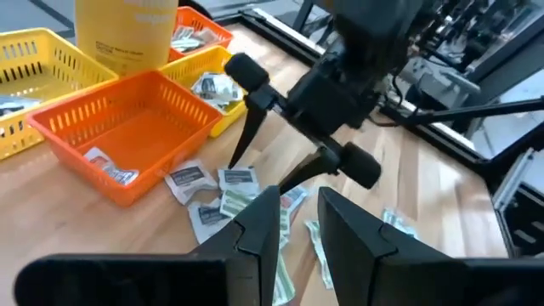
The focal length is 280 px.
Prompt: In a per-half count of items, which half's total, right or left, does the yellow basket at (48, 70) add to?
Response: left

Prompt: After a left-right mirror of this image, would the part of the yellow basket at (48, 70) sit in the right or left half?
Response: right

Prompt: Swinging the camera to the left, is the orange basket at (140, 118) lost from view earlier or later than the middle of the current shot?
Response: later

